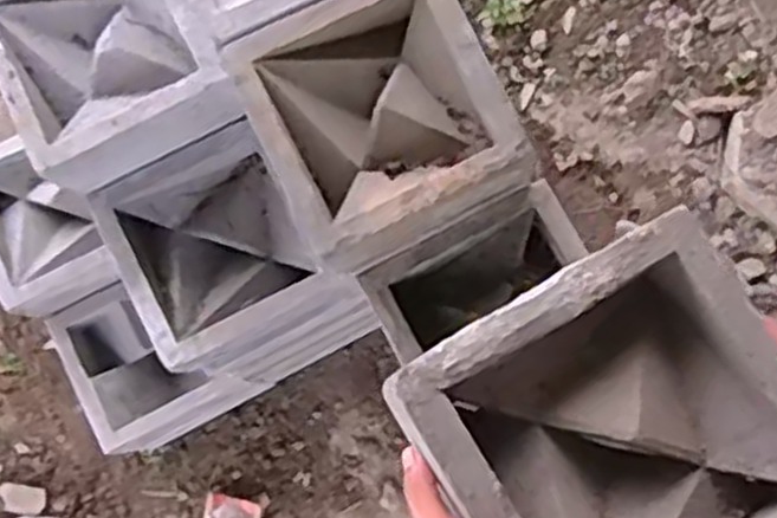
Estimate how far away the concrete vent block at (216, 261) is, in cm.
95.8
